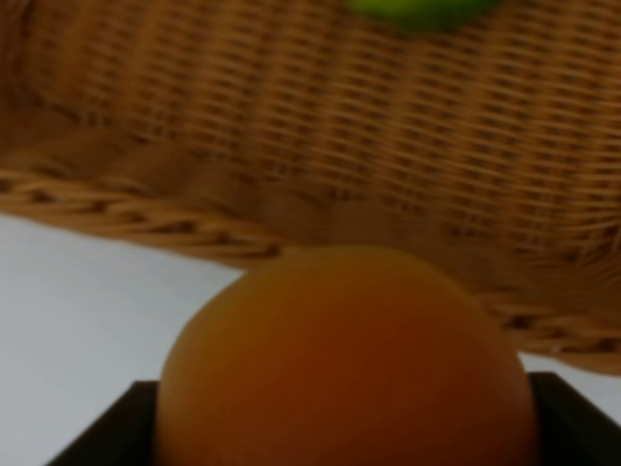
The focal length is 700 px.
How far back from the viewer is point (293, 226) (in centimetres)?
22.0

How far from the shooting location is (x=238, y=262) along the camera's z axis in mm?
210

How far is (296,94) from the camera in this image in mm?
267

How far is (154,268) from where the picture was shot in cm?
27.6

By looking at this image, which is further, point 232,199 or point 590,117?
point 590,117

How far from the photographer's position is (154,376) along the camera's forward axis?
10.74 inches

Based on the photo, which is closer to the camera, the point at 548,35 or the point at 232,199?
the point at 232,199

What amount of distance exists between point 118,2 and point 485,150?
0.492ft

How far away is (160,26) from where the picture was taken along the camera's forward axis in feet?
0.876

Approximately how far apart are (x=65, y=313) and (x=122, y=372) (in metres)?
0.031

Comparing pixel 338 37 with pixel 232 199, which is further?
pixel 338 37

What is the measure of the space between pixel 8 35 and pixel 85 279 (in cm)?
9.2

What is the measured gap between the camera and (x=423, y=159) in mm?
268

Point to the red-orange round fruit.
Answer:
(346, 383)

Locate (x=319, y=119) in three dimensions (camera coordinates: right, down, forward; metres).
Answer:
(0.004, -0.043, 0.267)

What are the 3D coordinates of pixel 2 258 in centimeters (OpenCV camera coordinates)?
(-11.7, 1.0, 27.1)

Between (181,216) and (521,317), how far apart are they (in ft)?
0.356

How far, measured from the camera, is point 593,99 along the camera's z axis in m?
0.273
